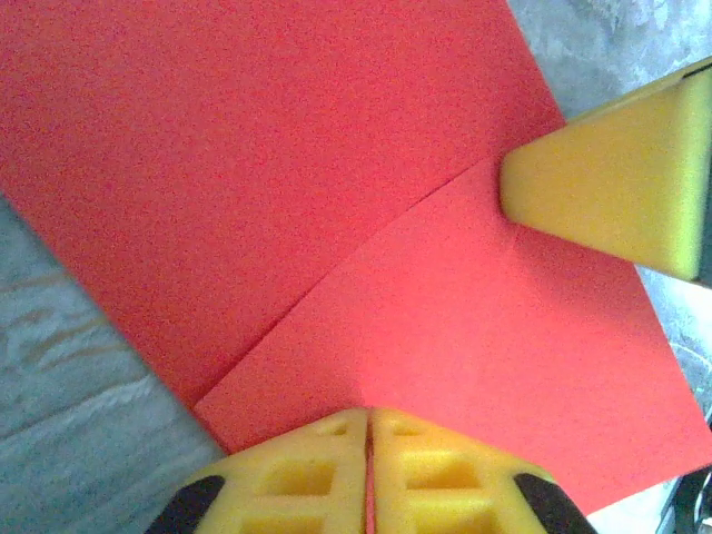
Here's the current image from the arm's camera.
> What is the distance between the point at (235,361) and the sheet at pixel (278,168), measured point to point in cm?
3.4
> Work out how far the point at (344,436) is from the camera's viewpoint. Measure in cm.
7.6
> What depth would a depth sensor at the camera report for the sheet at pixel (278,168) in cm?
7.4
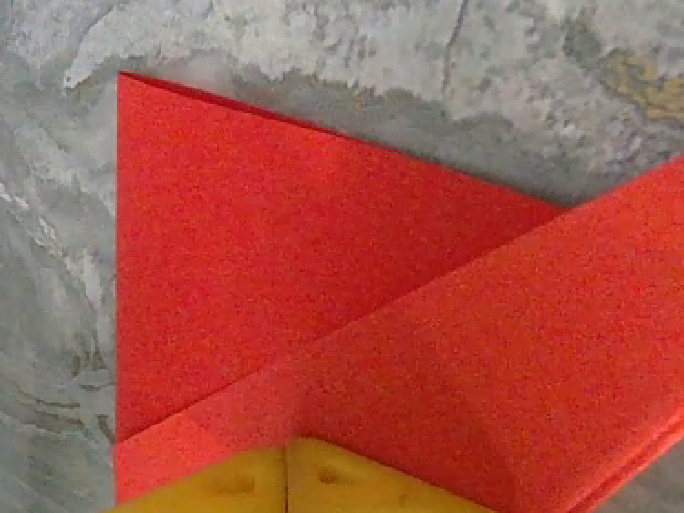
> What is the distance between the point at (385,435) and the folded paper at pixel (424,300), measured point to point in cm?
1.8
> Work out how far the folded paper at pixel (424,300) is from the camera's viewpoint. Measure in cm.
7.6
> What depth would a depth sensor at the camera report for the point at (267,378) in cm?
9.3
